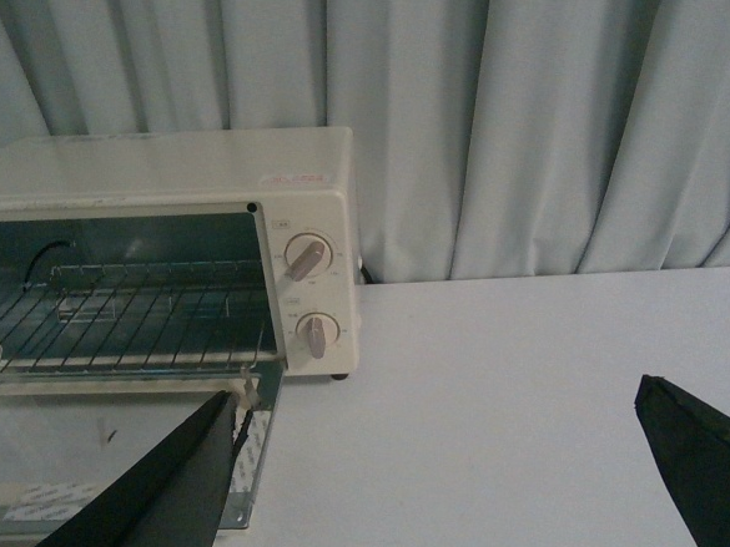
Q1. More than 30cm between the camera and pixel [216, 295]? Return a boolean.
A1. True

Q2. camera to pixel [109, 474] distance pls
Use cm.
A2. Around 40.1cm.

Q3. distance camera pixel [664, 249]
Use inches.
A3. Around 25.0in.

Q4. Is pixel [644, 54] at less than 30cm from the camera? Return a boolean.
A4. False

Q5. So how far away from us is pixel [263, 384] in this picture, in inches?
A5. Around 17.2in.

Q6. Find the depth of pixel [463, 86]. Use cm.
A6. Around 53.2cm.

